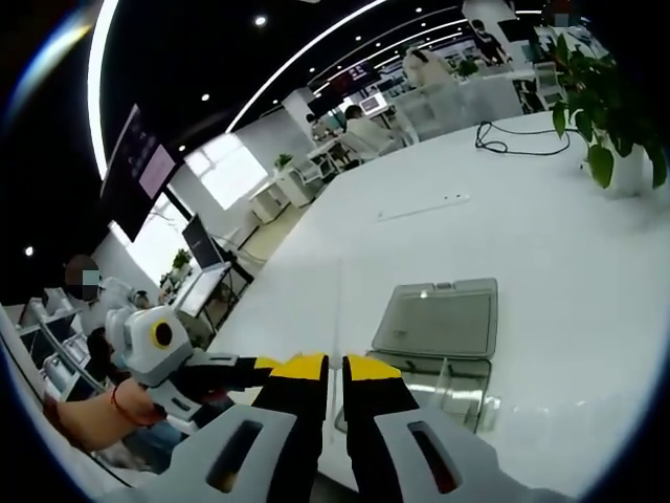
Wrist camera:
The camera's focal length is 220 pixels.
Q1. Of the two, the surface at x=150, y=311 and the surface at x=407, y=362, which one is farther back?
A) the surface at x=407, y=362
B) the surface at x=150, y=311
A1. A)

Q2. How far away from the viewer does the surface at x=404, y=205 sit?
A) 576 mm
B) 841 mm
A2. A)

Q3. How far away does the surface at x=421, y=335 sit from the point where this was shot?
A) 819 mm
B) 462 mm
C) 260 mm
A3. C)

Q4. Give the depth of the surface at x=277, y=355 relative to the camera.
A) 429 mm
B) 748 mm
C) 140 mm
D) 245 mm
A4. A)

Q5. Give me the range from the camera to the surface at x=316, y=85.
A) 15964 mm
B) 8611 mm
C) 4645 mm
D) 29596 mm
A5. C)

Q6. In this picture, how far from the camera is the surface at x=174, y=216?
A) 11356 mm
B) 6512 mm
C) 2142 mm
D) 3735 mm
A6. D)

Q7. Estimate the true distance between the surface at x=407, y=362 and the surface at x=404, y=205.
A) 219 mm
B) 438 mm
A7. B)

